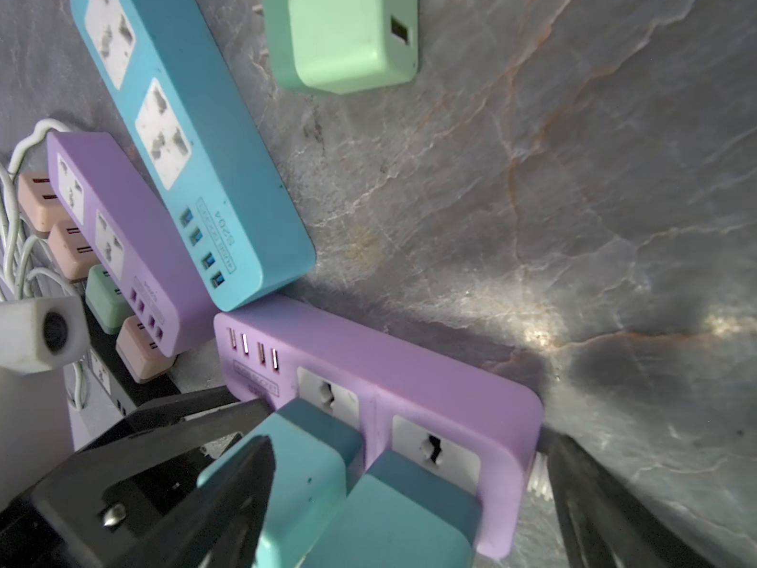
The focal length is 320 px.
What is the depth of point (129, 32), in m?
0.136
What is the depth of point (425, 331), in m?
0.139
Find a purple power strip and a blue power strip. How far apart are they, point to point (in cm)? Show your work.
Purple power strip: at (116, 210), depth ~ 20.0 cm
Blue power strip: at (148, 38), depth ~ 13.1 cm
Difference across the image ~ 9.3 cm
Depth difference = 20.0 - 13.1 = 6.9 cm
Distance = sqrt(difference across the image**2 + depth difference**2) = sqrt(9.3**2 + 6.9**2) = 11.6 cm
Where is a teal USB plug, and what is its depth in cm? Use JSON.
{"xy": [317, 445], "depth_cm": 12.1}
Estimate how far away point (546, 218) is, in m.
0.103
